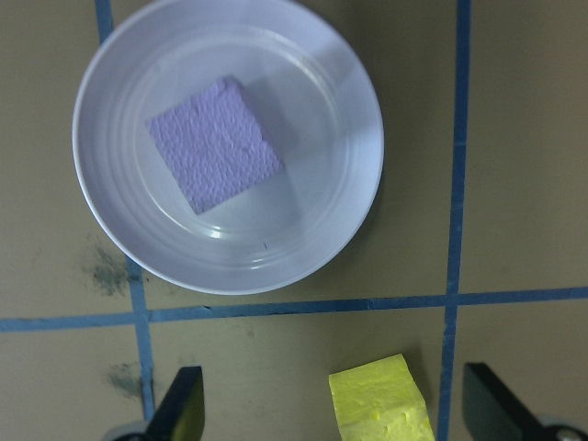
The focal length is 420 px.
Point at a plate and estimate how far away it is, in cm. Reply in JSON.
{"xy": [341, 210], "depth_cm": 29.6}
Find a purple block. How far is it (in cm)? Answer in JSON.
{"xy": [215, 156], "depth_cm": 23.1}
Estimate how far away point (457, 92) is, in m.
0.298
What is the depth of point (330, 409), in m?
0.347
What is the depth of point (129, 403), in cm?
33.5
